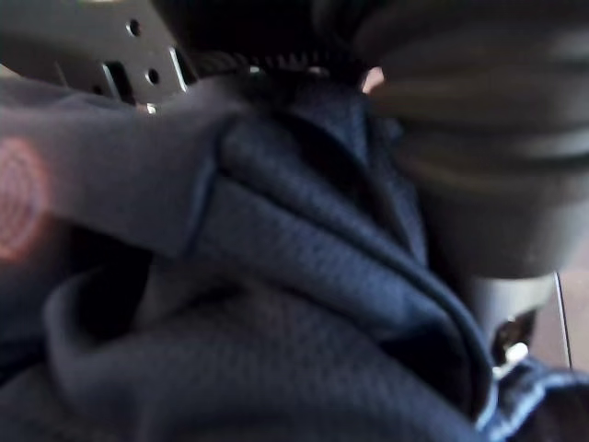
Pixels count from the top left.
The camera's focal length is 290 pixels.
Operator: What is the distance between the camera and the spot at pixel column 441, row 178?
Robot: 6.3 cm
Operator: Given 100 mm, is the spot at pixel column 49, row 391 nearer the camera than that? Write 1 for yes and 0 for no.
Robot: 1
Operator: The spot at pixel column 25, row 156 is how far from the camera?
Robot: 7.0 cm
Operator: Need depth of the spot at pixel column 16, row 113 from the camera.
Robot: 7.7 cm
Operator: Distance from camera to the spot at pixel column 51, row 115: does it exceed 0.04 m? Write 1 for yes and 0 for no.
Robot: 1
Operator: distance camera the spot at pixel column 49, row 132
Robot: 7.0 cm
